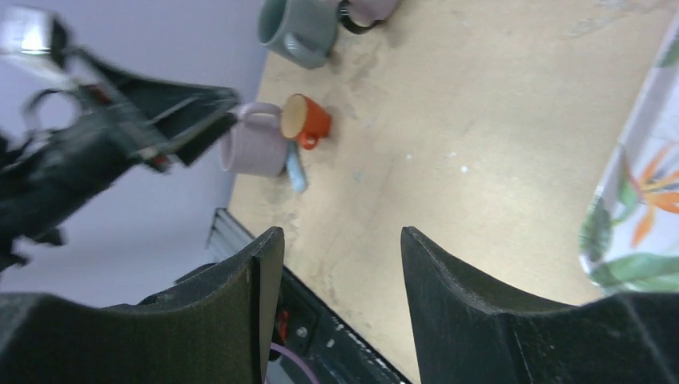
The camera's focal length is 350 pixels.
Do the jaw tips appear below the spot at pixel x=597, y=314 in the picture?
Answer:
No.
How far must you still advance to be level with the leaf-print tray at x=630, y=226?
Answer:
About 5.7 cm.
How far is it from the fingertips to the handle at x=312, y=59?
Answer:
About 40.9 cm.
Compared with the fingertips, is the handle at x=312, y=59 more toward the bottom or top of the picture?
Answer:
Top.
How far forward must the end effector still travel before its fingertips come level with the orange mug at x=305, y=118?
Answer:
About 29.0 cm.
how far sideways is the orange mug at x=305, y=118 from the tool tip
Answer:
Left 5.2 cm.
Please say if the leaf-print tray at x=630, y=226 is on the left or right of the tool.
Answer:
Right.
